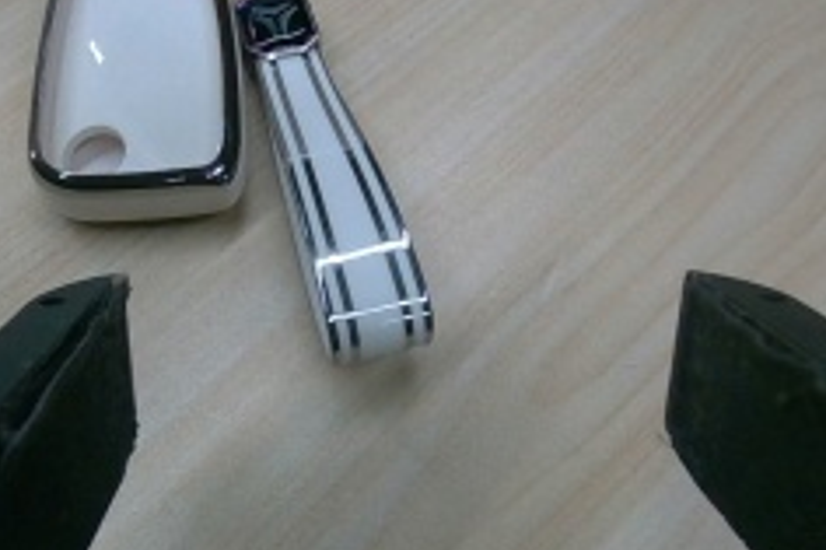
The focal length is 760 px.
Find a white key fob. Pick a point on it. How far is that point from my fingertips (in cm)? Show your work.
Where the fingertips would meet: pixel (408, 313), depth: about 11.4 cm
White key fob: pixel (138, 78), depth: about 15.0 cm
Forward = object depth - fingertip depth = 15.0 - 11.4 = 3.6 cm
Right of the fingertips: about -5.0 cm
Down from the fingertips: about -4.4 cm
Straight-line distance = sqrt(forward^2 + right^2 + down^2) = sqrt(3.6^2 + (-5.0)^2 + (-4.4)^2) = 7.6 cm
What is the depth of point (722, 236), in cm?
15.5
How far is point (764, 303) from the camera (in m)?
0.084
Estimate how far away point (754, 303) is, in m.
0.084
